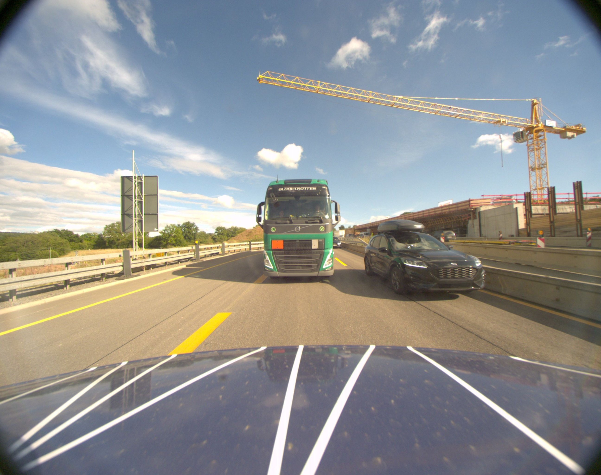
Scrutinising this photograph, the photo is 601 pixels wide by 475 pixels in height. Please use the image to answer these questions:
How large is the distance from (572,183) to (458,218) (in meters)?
16.4

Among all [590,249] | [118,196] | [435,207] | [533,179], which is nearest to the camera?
[118,196]

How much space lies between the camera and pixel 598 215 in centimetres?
1759

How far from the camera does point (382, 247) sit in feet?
22.1

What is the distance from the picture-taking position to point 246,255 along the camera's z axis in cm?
2071

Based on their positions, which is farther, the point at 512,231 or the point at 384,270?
the point at 512,231

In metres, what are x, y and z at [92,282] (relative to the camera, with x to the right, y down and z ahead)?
(-8.72, 1.76, 8.81)

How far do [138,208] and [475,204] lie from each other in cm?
3874

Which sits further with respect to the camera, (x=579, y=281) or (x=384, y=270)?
(x=579, y=281)

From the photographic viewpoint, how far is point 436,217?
132 feet

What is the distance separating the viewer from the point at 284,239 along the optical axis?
270 inches

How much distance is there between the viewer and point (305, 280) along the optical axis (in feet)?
26.1

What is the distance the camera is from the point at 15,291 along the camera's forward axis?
5.54m

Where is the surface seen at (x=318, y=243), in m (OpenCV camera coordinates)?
(0.56, 0.12, 7.28)

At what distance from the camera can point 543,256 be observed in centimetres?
819

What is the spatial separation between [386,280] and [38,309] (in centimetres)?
948

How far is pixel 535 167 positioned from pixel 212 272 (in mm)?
68856

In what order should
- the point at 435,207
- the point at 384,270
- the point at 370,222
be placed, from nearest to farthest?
the point at 384,270 < the point at 435,207 < the point at 370,222

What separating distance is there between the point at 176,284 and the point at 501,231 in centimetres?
3568

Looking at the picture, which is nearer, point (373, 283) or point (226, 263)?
point (373, 283)

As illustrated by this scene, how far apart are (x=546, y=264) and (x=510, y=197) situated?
32.7 meters

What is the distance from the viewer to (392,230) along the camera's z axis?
22.8ft

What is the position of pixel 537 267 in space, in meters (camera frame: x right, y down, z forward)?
(9.34, 1.11, 8.36)
